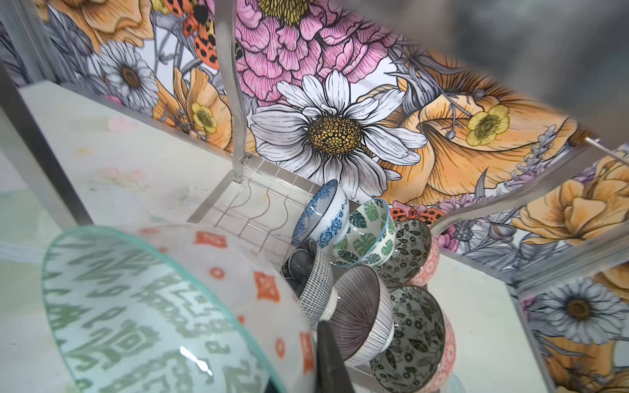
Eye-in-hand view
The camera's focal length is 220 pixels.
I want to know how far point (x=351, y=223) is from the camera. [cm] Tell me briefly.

The depth of point (x=351, y=223) is 40.9 cm.

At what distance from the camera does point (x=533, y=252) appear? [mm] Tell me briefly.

Along the camera's viewing axis, point (x=533, y=252) is 500 mm out.

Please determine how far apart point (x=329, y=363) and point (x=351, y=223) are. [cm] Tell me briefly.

Point (x=329, y=363) and point (x=351, y=223) sit about 35.1 cm from each other.

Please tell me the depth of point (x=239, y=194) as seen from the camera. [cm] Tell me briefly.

The distance from the camera to point (x=239, y=194) is 38.2 cm.

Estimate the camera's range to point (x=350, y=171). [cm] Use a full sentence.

From the viewpoint of this photo, point (x=350, y=171) is 48.2 cm away.

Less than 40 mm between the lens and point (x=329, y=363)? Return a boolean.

False

